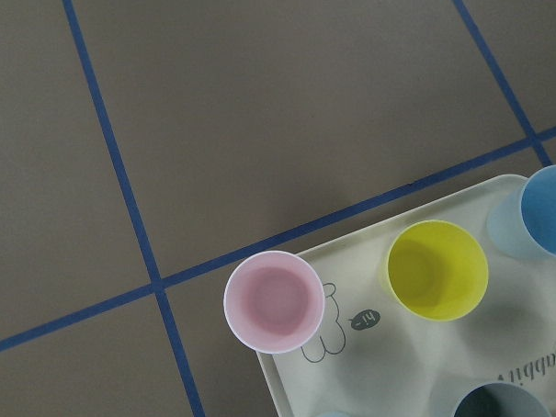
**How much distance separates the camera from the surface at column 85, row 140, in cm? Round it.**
~43 cm.

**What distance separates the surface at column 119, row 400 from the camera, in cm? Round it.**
~38 cm.

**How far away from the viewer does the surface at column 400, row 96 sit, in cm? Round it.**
~43 cm.

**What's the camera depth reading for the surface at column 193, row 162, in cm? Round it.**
~43 cm.

